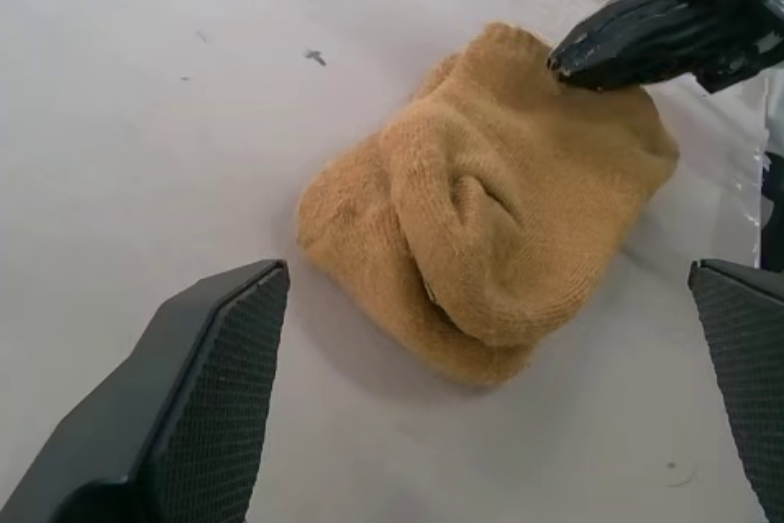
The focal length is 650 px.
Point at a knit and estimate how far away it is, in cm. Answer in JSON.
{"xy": [474, 218], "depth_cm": 15.7}
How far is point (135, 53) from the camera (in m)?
0.193
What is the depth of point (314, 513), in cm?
11.9
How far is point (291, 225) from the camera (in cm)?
16.9
